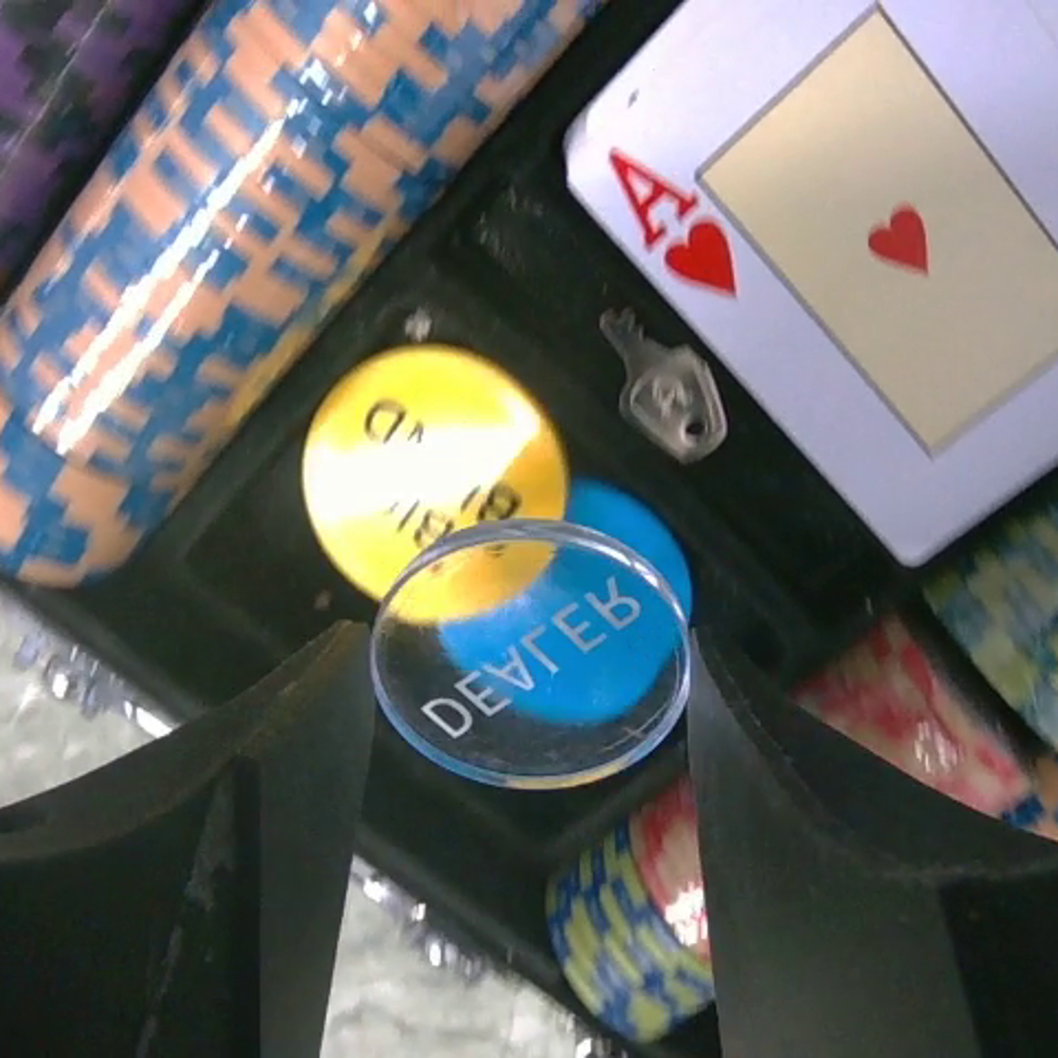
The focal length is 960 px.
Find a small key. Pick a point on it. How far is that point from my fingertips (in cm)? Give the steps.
Where the fingertips would meet: at (529, 645), depth ≈ 14.9 cm
Small key: at (668, 395), depth ≈ 17.4 cm
Ahead = object depth − fingertip depth = 17.4 − 14.9 = 2.5 cm
Right of the fingertips ≈ 2.4 cm
Down from the fingertips ≈ -4.2 cm
Straight-line distance = √(ahead² + right² + down²) = √(2.5² + 2.4² + (-4.2)²) = 5.4 cm
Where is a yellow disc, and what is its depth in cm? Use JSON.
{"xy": [435, 457], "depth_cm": 17.2}
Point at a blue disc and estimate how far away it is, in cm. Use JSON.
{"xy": [578, 644], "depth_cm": 13.9}
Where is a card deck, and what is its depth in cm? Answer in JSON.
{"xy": [856, 175], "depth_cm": 14.0}
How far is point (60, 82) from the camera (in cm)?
13.1
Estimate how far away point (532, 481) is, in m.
0.17
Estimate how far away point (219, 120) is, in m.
0.12
